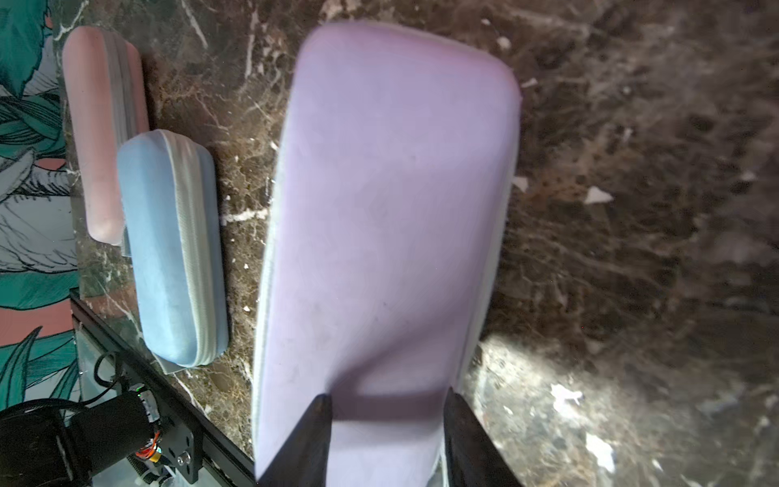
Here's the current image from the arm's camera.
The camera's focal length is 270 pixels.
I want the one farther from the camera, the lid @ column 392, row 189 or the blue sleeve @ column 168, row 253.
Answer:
Looks like the blue sleeve.
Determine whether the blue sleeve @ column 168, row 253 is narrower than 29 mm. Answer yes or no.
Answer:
No.
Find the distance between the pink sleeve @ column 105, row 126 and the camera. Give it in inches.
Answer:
It's roughly 9 in from the lens.
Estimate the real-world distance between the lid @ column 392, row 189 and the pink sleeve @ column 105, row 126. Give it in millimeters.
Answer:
Approximately 295 mm.
